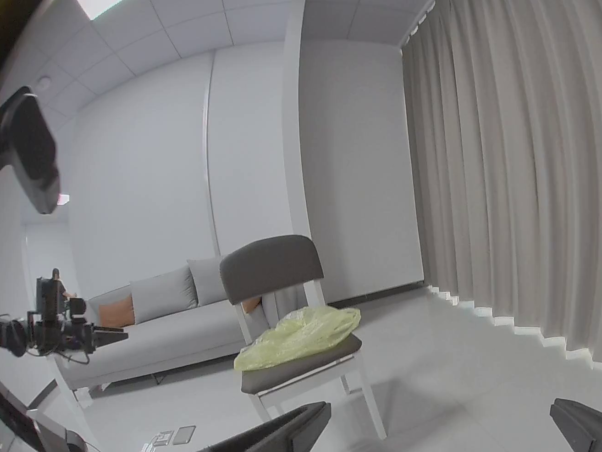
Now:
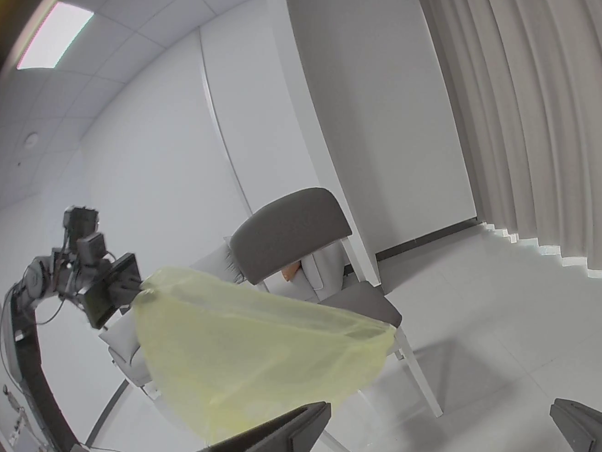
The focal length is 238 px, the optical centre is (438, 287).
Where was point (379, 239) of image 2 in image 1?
[334, 290]
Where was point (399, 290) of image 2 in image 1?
hidden
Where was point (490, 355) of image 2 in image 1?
[429, 391]
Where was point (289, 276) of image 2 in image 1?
[248, 309]
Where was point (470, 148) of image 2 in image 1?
[424, 219]
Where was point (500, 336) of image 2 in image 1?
[438, 377]
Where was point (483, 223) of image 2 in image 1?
[429, 286]
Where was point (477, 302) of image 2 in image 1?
[419, 350]
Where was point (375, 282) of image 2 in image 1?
hidden
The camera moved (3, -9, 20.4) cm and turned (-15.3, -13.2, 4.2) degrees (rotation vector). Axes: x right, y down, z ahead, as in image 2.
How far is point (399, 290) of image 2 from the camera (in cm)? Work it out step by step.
In image 1: hidden, so can't triangulate
Estimated depth ≈ 165.4 cm
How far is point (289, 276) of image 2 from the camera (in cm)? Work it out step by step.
In image 1: (248, 309)
Lens distortion: too large to triangulate
Estimated depth ≈ 131.0 cm
